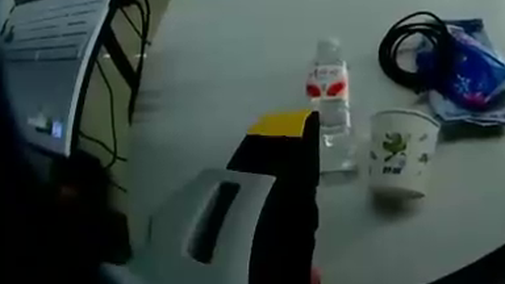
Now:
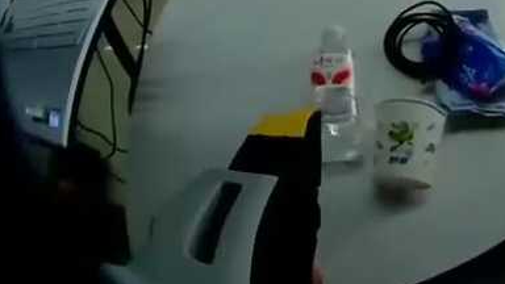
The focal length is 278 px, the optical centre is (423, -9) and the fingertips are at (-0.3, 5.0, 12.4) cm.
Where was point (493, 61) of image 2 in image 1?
[488, 70]
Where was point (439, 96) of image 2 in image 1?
[434, 106]
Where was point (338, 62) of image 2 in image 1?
[333, 74]
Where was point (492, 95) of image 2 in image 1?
[487, 104]
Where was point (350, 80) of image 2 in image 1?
[345, 91]
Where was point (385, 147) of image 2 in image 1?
[380, 158]
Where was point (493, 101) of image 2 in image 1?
[488, 111]
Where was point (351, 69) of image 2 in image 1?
[346, 80]
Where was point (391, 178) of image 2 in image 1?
[385, 187]
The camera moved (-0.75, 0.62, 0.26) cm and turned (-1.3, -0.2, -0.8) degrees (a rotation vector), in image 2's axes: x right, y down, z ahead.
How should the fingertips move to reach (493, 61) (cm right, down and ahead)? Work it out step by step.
Same point in image 1: (488, 70)
Lens distortion: small
With the camera's turn undone = (488, 70) rotated by (1.3, 0.2, 0.8) degrees = (488, 64)
Shift in x = 488 - 493 = -5 px, too small to triangulate
Depth ≈ 35.9 cm
Right of the camera ≈ 9.4 cm
Down from the camera ≈ 9.3 cm
Offset = (right, down, depth) - fingertips = (9.4, 9.3, 35.9) - (-0.3, 5.0, 12.4) = (9.7, 4.3, 23.5) cm
If I closed now, would that point be between the fingertips? no
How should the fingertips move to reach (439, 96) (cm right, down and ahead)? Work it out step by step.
Same point in image 1: (434, 106)
Lens distortion: small
With the camera's turn undone = (434, 106) rotated by (1.3, 0.2, 0.8) degrees = (433, 99)
Shift in x = 433 - 439 = -6 px, too small to triangulate
Depth ≈ 32.3 cm
Right of the camera ≈ 2.0 cm
Down from the camera ≈ 12.8 cm
Offset = (right, down, depth) - fingertips = (2.0, 12.8, 32.3) - (-0.3, 5.0, 12.4) = (2.3, 7.8, 19.9) cm
If I closed now, would that point be between the fingertips? no
